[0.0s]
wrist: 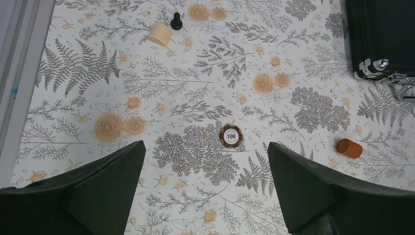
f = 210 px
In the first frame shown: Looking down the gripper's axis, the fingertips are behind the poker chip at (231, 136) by 5.0 inches.
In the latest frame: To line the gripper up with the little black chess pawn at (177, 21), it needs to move 2.1 inches left.
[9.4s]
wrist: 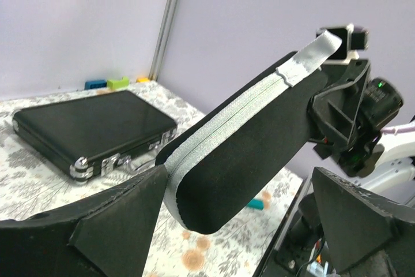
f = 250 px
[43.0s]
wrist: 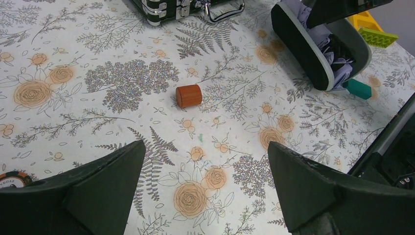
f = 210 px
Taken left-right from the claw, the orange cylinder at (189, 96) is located 0.9 inches left.
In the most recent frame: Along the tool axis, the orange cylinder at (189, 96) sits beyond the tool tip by 4.9 inches.
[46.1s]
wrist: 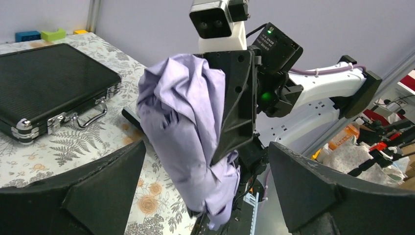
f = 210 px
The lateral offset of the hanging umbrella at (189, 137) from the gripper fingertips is 0.4 inches left.
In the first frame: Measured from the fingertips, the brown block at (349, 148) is 13.2 inches away.
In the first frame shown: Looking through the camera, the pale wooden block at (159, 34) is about 14.3 inches away.
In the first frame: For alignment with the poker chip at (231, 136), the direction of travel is right.
